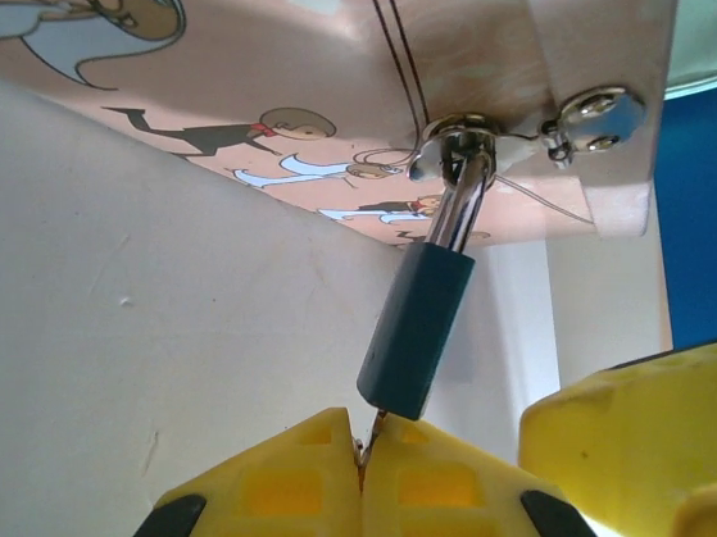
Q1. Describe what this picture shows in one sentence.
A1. A yellow gripper reaches up to the bottom of a dark teal padlock hanging from a metal latch on a pinkish case printed with cartoon figures.

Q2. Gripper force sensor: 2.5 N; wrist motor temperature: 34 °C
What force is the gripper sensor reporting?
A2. 2.5 N

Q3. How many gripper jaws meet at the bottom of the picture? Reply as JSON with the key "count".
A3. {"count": 2}

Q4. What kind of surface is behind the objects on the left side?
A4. It is a plain, pale white or grey surface with a few small marks.

Q5. Give me the range from the camera to the surface at [476, 460]. Use cm. Answer in JSON.
A5. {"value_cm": 7.3}

